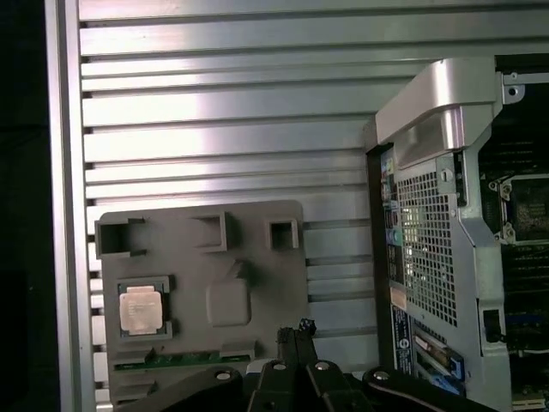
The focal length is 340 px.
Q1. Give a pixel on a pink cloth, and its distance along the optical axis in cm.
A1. I don't see a pink cloth.

Q2. Locate the cpu and estimate the distance from the camera (cm).
A2. (141, 310), 34.7 centimetres

